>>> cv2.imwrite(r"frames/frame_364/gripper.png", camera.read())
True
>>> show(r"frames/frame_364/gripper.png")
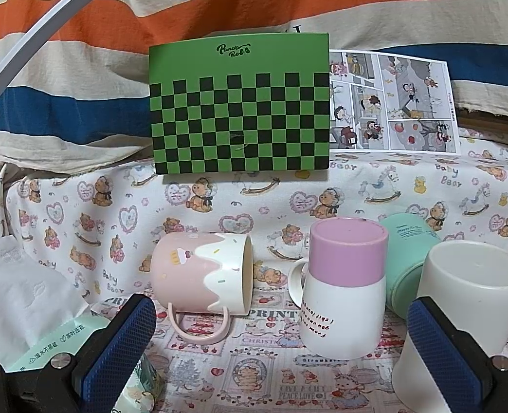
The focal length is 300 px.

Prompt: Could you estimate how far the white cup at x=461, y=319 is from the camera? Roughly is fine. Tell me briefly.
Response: The camera is 5 inches from the white cup at x=461, y=319.

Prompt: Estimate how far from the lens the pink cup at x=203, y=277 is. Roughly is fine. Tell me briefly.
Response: Its depth is about 10 inches.

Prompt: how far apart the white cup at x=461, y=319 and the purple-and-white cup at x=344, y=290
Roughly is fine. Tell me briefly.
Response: Best guess: 4 inches.

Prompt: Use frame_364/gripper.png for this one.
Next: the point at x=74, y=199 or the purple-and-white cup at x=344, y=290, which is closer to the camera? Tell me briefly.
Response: Pretty sure it's the purple-and-white cup at x=344, y=290.

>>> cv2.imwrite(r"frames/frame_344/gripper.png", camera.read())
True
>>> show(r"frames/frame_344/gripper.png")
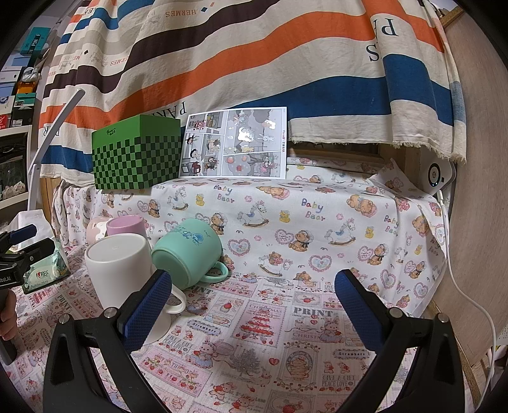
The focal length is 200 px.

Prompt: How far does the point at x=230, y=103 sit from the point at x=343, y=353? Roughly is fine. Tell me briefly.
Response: Best guess: 19 inches.

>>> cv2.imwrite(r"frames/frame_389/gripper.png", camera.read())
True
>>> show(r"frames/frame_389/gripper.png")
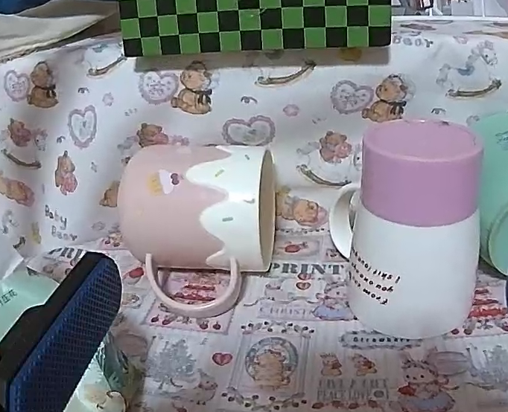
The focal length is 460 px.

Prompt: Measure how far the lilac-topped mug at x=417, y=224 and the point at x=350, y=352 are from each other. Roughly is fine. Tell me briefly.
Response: About 3 inches.

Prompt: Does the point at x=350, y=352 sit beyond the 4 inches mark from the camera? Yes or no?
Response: yes

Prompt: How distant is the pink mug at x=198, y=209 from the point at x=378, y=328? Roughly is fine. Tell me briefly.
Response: The distance is about 5 inches.

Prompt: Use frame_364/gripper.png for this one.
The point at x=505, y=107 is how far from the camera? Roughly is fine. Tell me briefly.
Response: I'd say 12 inches.

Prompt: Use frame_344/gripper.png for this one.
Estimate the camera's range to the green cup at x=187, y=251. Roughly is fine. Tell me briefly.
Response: The camera is 10 inches from the green cup at x=187, y=251.

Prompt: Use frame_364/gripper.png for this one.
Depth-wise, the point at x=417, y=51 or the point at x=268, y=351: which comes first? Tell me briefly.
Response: The point at x=268, y=351 is closer to the camera.

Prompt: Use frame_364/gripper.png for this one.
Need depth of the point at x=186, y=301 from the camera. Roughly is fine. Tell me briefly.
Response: Its depth is about 10 inches.

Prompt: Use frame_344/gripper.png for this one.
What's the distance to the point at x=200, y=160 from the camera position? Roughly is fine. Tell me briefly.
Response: Maybe 15 inches.

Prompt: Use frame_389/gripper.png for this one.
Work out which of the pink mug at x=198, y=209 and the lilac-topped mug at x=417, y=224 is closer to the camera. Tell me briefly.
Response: The closer one is the lilac-topped mug.

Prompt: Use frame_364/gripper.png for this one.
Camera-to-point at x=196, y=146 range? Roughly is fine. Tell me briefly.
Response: That's 11 inches.

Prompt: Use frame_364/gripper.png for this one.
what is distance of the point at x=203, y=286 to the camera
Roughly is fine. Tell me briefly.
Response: The point at x=203, y=286 sits about 10 inches away.

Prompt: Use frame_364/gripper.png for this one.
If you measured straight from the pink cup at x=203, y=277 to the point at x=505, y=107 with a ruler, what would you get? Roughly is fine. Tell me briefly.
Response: My estimate is 18 inches.

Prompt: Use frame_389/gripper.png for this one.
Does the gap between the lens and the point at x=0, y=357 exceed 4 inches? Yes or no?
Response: no

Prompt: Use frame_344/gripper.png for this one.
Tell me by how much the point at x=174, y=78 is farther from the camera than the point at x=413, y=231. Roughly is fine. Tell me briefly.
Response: Around 5 inches, I think.

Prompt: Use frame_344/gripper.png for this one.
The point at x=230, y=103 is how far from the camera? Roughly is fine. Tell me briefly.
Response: The camera is 15 inches from the point at x=230, y=103.

